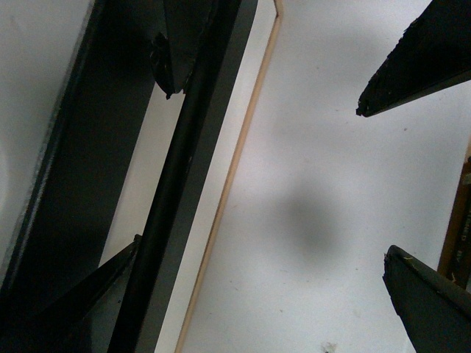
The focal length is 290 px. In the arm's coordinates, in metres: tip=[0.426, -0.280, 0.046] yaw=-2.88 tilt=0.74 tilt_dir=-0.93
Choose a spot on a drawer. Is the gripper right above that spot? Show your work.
Drawer: at (136, 184)
Spot straight below the gripper: (298, 235)
Error right in the image: about -0.056 m
Error up in the image: about 0.022 m
Image right, in the arm's axes = (cos(yaw), sin(yaw)) = (cos(-2.88), sin(-2.88)) = (-0.966, -0.259)
Image up, in the arm's axes = (-sin(yaw), cos(yaw)) = (0.259, -0.966)
Move = error right * image right + error up * image up = -0.056 * (-0.966, -0.259) + 0.022 * (0.259, -0.966) = (0.060, -0.007) m
Target = tip + move = (0.426, -0.280) + (0.060, -0.007) = (0.486, -0.287) m
Distance to move = sqrt(0.060^2 + (-0.007)^2) = 0.060 m
Lined up (within 0.02 m)? 0.060 >= 0.02, so no
